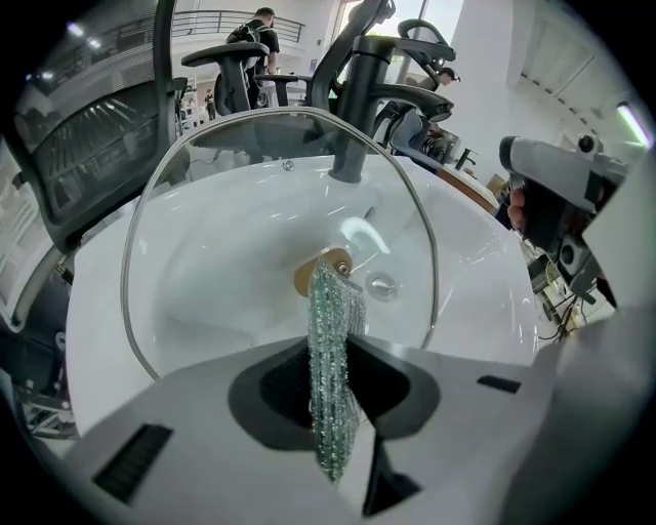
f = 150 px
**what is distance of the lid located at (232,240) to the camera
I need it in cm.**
~10.8cm.

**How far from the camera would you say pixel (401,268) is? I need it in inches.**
~11.0in.

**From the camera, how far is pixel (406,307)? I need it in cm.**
~23.4cm.

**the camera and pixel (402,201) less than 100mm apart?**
No.

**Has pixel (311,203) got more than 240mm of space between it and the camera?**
No.

